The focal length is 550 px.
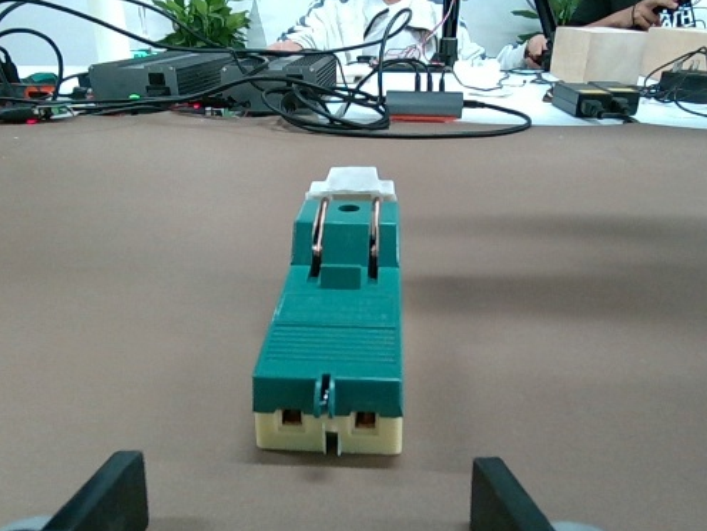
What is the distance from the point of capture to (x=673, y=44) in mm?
956

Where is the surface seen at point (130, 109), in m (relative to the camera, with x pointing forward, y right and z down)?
(0.686, -0.275, -0.192)

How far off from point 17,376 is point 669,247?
32.5cm

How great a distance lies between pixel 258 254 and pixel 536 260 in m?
0.150

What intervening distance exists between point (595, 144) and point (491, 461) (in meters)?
0.474

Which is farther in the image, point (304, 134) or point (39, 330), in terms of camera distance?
point (304, 134)

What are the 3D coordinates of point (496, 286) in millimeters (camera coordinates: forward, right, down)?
(266, 69, 10)

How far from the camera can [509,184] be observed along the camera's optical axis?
41.7cm

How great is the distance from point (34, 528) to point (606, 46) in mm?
1134

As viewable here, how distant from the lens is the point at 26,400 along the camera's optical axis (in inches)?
7.47

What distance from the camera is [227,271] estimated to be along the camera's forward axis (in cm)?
28.3

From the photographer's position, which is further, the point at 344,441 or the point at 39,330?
the point at 39,330

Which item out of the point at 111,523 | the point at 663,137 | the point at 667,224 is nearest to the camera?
the point at 111,523

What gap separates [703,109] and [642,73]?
332mm

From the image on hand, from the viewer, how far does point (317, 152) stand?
20.14 inches

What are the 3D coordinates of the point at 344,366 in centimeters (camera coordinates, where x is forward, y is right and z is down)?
(15.8, -0.3, 2.9)

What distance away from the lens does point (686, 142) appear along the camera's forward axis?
55.2cm

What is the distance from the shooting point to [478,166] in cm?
46.9

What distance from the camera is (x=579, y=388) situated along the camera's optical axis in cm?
19.4

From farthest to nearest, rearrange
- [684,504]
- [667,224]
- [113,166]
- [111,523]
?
[113,166] → [667,224] → [684,504] → [111,523]

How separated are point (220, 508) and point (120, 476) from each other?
1.14 inches

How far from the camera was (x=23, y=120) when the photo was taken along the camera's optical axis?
2.130ft
